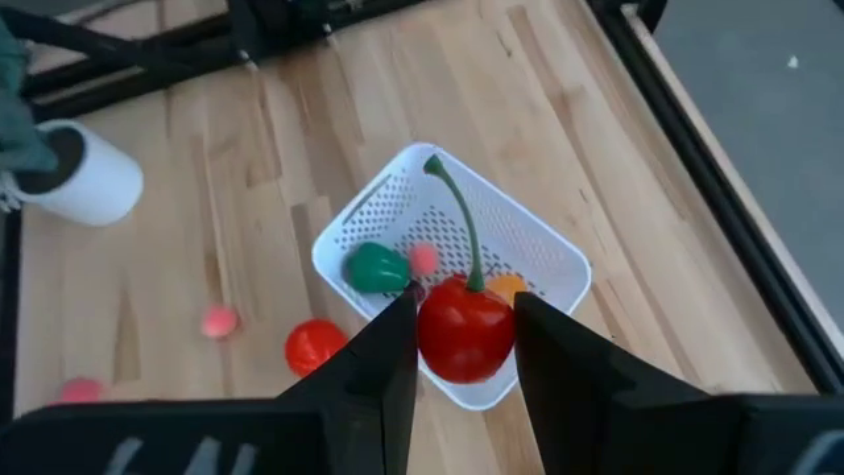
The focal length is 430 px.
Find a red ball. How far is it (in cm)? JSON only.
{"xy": [318, 338], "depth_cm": 37.8}
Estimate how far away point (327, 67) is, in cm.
53.1
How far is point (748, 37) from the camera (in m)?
1.499
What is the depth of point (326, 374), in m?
0.065
